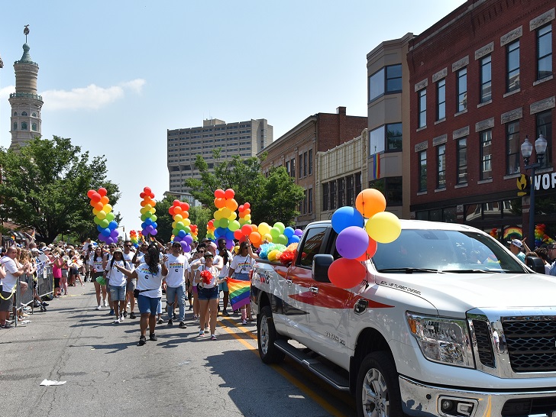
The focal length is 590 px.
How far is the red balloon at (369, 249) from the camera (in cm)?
585.5
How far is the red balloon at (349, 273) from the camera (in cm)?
566.8
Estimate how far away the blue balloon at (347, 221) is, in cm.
631.6
